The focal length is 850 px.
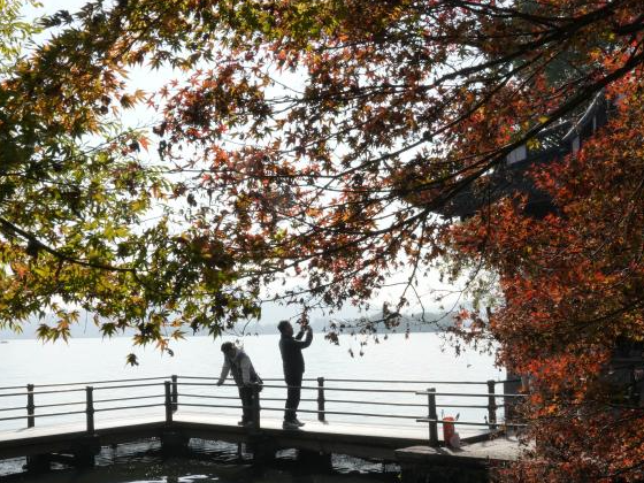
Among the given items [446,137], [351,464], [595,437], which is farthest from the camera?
[351,464]

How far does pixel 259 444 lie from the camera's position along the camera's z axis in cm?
1851

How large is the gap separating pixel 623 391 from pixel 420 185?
5.13 metres

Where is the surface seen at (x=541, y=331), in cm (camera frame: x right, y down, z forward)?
(190, 78, 742)

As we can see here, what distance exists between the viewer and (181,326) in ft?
19.4

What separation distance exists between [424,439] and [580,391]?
7.50 m

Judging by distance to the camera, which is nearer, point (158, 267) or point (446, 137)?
point (158, 267)

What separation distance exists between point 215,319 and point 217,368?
72.7 m

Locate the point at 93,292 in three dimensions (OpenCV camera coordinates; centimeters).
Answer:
(-166, 37, 616)

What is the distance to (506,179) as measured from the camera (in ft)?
23.2

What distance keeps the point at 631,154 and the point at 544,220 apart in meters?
1.28

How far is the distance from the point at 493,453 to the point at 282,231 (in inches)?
384

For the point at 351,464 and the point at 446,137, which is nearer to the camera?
the point at 446,137

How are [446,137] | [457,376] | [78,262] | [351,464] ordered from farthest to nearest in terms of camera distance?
[457,376]
[351,464]
[446,137]
[78,262]

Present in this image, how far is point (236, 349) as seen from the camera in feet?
60.6

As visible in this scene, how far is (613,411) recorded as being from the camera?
9873 mm

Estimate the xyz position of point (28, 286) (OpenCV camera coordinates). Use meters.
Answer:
(-2.31, 0.36, 6.65)

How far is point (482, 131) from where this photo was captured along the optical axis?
271 inches

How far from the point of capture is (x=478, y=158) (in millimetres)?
6393

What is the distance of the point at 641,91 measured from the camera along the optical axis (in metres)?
7.37

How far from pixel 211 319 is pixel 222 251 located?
0.45 m

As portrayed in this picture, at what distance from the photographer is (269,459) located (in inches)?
730
